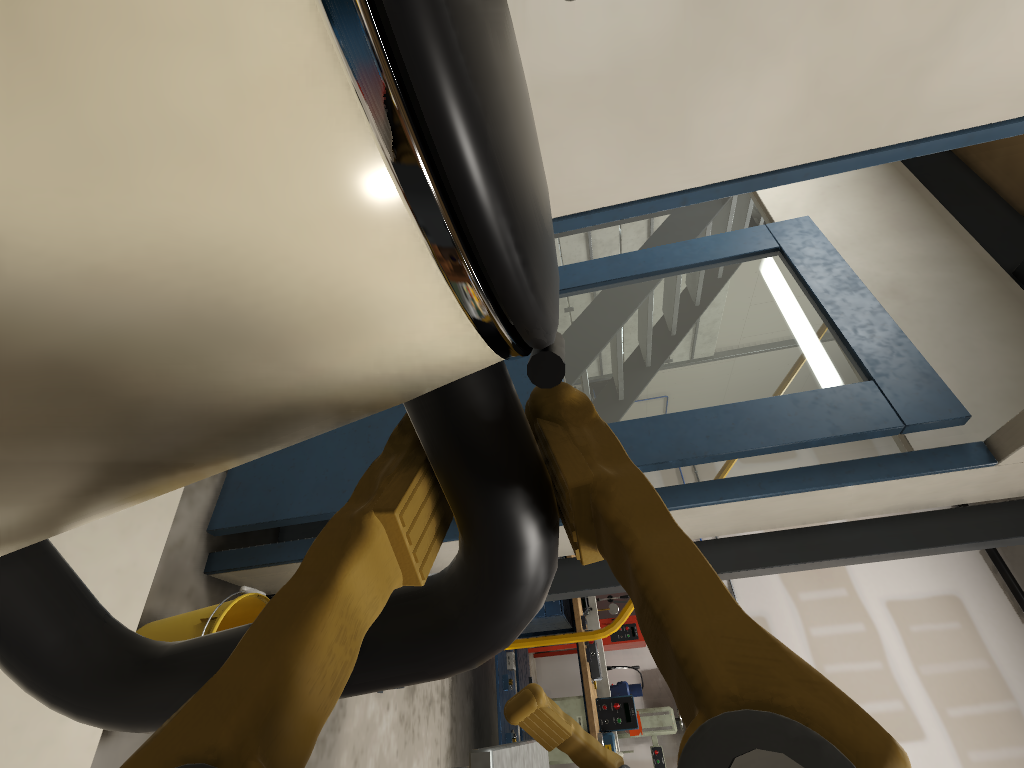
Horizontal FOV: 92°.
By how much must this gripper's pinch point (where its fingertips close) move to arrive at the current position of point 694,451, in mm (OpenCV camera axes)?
(474, 159, 1132)

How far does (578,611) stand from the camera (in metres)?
3.37

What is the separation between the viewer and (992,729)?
529.8 centimetres

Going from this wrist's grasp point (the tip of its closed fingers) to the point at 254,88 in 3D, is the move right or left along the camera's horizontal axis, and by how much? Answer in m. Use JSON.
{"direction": "left", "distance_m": 0.019}

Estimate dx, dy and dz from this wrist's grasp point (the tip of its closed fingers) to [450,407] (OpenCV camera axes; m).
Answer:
(-0.009, -0.010, -0.038)

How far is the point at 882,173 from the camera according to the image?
2.16 meters

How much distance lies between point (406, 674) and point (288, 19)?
12.4 cm

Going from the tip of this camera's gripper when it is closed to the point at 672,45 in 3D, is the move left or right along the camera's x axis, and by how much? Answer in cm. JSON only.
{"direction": "right", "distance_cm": 13.0}

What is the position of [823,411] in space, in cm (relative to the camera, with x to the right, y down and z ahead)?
(80.1, 7.1, 126.3)

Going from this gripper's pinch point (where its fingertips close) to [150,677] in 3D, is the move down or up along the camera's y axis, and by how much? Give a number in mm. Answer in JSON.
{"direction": "down", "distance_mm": 63}

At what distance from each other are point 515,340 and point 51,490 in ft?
0.26

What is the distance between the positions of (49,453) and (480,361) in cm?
6.3

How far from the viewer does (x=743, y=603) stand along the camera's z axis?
6.42 meters

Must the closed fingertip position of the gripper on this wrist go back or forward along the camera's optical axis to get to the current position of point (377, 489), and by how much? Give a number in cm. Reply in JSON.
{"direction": "back", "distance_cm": 2.9}

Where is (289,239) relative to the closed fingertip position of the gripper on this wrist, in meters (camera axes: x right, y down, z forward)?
(-0.020, -0.030, -0.083)

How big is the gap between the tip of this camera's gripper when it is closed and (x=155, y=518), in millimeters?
231

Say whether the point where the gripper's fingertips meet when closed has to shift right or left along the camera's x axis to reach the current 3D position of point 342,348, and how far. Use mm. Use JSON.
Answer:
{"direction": "left", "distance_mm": 19}

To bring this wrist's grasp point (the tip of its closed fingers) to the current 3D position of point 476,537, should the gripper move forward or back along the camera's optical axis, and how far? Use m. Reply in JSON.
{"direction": "back", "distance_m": 0.030}

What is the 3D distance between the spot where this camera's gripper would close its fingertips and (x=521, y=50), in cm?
36.9

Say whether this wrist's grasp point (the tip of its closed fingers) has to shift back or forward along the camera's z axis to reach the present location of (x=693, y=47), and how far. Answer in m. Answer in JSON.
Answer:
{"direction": "forward", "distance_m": 0.254}
